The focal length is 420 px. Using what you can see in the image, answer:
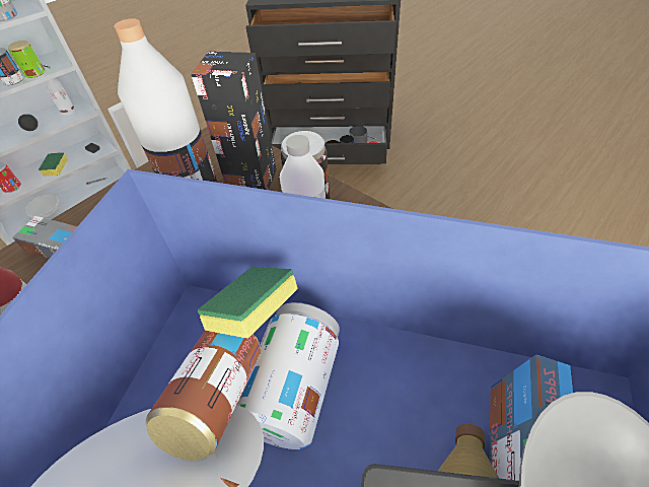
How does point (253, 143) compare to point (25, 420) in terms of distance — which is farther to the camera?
point (253, 143)

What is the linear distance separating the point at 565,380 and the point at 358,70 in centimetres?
171.4

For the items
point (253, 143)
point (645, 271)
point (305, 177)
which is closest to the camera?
point (645, 271)

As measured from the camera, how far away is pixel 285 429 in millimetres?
414

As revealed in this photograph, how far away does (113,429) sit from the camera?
0.429m

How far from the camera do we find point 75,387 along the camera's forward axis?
0.443 meters

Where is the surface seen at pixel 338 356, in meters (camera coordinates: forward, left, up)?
(0.543, -0.018, -0.146)

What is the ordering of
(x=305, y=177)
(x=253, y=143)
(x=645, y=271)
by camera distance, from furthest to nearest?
(x=253, y=143) → (x=305, y=177) → (x=645, y=271)

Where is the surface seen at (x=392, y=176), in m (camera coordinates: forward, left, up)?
(2.038, -0.331, 0.326)

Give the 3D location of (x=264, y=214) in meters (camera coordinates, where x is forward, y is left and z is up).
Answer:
(0.459, 0.066, 0.032)

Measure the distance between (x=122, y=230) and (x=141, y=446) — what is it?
0.227m

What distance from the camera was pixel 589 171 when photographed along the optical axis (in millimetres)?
1979

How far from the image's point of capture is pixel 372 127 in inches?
87.08

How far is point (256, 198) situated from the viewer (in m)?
0.443

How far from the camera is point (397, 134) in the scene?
2.254 metres

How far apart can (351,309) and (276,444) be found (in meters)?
0.186

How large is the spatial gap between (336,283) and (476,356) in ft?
0.659

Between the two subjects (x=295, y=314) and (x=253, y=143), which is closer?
(x=295, y=314)

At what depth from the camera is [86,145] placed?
193.0cm

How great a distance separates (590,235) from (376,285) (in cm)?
160.4

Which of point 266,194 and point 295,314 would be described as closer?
point 266,194

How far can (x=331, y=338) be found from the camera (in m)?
0.487

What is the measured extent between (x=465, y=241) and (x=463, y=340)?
188 mm
